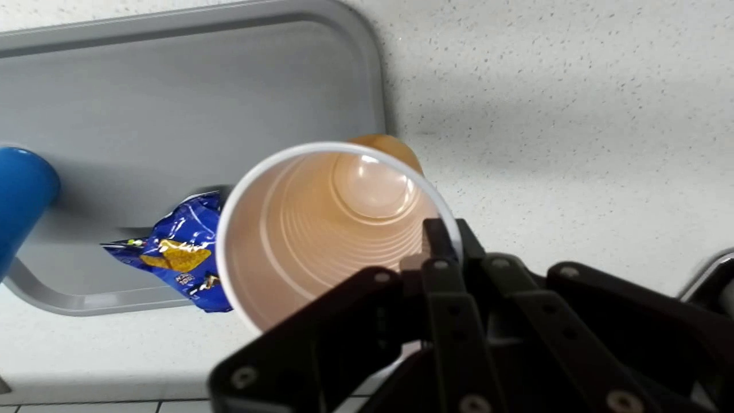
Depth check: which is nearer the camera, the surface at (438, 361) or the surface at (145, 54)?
Looks like the surface at (438, 361).

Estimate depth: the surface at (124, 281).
Its depth is about 46.2 centimetres.

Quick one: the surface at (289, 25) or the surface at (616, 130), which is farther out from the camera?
That's the surface at (616, 130).

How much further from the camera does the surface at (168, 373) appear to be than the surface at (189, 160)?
That's about 21.8 centimetres.

